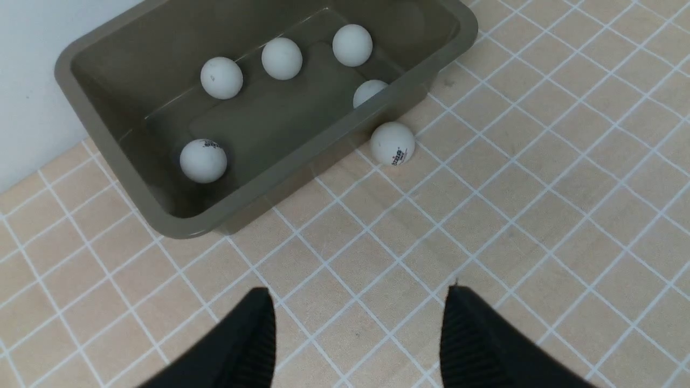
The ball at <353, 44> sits 47.9 cm from the camera.
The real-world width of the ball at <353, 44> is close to 4.1 cm.
